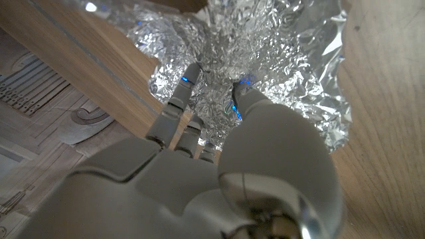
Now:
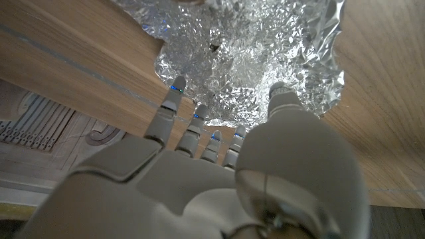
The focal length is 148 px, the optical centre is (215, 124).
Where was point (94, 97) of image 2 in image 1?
[88, 77]
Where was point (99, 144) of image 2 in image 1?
[83, 123]
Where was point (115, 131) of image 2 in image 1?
[104, 115]
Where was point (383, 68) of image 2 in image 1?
[378, 141]
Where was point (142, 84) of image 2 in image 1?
[134, 79]
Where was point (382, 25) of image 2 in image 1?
[384, 97]
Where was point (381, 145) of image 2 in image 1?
[366, 217]
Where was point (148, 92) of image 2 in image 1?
[139, 88]
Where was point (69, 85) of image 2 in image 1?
[66, 57]
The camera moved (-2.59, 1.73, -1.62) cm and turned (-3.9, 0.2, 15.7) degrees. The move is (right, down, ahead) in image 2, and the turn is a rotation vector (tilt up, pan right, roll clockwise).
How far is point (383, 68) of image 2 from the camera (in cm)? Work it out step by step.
Match in image 1: (378, 141)
Lens distortion: small, but non-square pixels can throw off triangulation
Depth by eye ≈ 15.6 cm
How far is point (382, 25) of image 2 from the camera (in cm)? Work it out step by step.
Match in image 1: (384, 97)
Lens distortion: small, but non-square pixels can throw off triangulation
Depth by eye ≈ 12.7 cm
